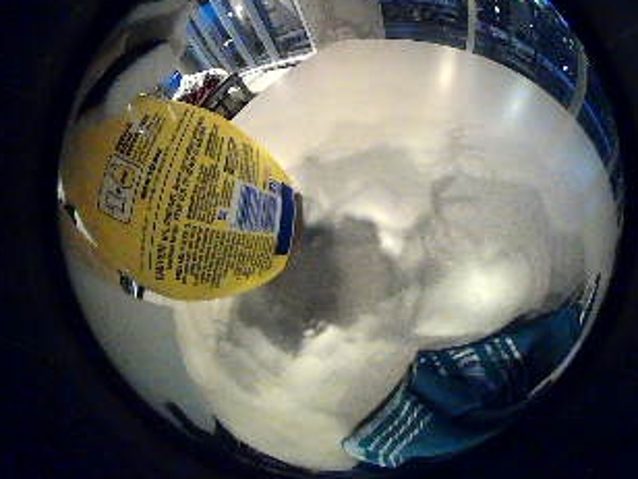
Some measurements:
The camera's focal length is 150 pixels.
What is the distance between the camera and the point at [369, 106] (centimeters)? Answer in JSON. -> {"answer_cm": 12.9}
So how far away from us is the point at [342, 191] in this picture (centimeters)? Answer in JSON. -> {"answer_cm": 12.2}
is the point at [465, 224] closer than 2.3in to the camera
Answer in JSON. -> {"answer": false}
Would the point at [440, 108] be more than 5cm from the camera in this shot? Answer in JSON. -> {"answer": true}
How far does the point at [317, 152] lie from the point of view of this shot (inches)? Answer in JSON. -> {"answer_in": 5.5}
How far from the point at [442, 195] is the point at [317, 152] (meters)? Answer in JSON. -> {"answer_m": 0.122}
